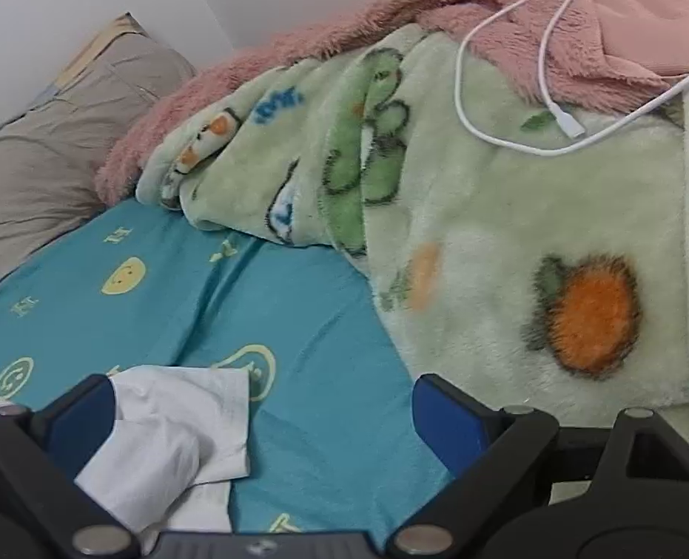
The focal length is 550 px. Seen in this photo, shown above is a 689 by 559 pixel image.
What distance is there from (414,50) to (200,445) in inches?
14.44

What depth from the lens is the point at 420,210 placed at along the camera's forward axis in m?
0.362

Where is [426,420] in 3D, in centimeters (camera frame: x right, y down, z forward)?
(2.1, 3.4, 13.2)

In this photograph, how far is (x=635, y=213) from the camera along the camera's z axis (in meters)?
0.216

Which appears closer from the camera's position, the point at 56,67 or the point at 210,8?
the point at 56,67

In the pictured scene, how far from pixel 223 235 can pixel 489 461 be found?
0.606 metres

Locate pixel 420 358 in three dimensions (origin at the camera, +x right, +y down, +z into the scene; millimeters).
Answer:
(47, 48, 330)

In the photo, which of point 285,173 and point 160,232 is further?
point 160,232

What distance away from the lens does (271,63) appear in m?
0.721

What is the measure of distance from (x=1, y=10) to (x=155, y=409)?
103.4cm

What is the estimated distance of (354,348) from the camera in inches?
16.58

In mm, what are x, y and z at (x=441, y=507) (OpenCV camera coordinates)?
(13, 30, 67)

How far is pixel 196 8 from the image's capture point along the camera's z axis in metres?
1.169

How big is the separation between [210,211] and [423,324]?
0.367m

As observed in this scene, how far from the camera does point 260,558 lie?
55 mm

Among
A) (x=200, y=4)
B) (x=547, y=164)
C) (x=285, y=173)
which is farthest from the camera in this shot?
(x=200, y=4)

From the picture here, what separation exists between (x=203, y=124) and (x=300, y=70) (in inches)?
5.76

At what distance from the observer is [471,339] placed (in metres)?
0.286

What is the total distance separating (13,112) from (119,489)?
99.8 cm

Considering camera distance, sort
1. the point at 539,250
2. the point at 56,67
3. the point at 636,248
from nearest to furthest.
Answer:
the point at 636,248
the point at 539,250
the point at 56,67

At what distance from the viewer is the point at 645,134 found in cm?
23.9

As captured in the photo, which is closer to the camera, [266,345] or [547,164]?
[547,164]

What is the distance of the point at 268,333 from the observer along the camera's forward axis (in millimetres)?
487
